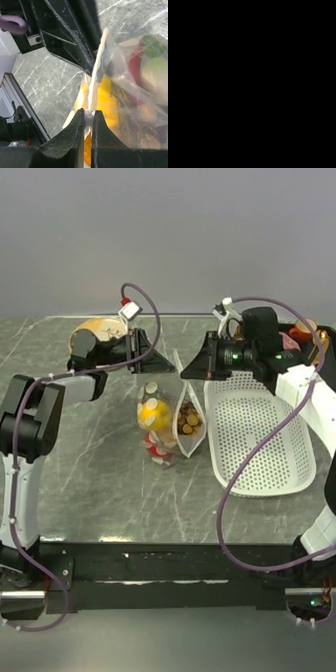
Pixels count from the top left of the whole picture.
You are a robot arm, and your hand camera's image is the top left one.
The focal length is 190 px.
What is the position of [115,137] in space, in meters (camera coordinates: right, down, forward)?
(0.015, 0.026, 0.087)

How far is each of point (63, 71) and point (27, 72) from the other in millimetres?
209

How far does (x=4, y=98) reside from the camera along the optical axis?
800 millimetres

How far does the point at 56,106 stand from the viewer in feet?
1.793

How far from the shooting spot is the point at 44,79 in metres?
0.603

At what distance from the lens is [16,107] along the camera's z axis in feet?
2.330

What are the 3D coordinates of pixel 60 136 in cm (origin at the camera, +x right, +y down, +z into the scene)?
(-1.1, 2.6, 9.0)

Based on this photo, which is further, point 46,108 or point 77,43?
point 46,108

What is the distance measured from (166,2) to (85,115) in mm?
310

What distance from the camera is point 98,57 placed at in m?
0.152

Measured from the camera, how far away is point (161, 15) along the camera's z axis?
1.116ft

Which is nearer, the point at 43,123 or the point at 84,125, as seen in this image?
the point at 84,125

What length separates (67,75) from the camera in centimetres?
52.4

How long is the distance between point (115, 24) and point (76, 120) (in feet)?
1.140

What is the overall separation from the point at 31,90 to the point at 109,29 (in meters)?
0.361

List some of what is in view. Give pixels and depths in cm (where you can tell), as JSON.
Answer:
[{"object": "yellow fruit", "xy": [105, 97]}, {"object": "white-and-green vegetable", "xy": [160, 73]}, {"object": "white zipper", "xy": [97, 62], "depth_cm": 15.0}]

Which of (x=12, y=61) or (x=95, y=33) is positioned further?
(x=12, y=61)

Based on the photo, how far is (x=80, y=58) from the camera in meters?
0.176
